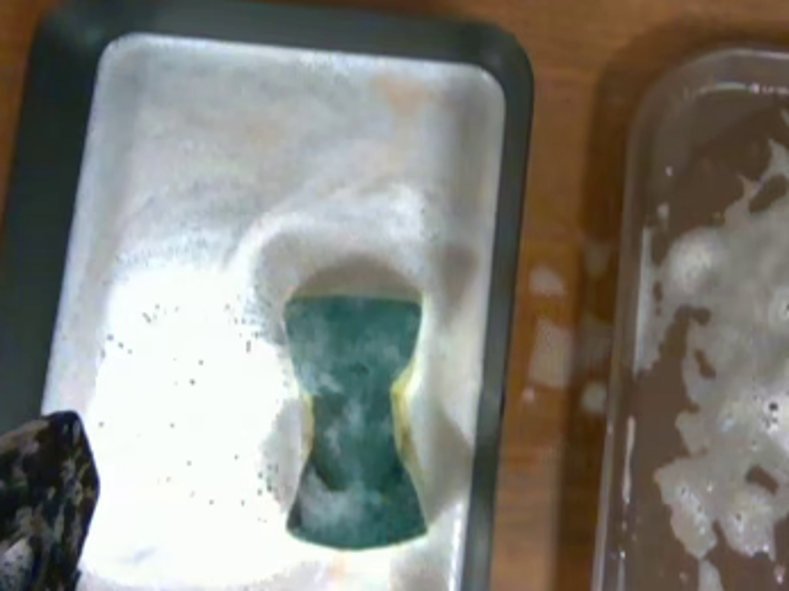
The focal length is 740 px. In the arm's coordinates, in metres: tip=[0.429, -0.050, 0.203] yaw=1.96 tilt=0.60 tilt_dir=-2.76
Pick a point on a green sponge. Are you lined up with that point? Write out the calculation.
Green sponge: pixel (352, 332)
Where the gripper would land if lowered vertically: (456, 343)
Gap right in the image ≈ -0.038 m
Gap up in the image ≈ 0.006 m
Image right, in the arm's axes = (cos(yaw), sin(yaw)) = (cos(1.96), sin(1.96)) = (-0.379, 0.925)
Image up, in the arm's axes = (-sin(yaw), cos(yaw)) = (-0.925, -0.379)
Move = gap right × image right + gap up × image up = -0.038 × (-0.379, 0.925) + 0.006 × (-0.925, -0.379) = (0.009, -0.037) m
Goal = tip + move = (0.429, -0.050) + (0.009, -0.037) = (0.438, -0.087) m
Length of the move = √(0.009² + (-0.037)²) = 0.038 m
Lined up (within 0.02 m)? 0.038 ≥ 0.02, so no
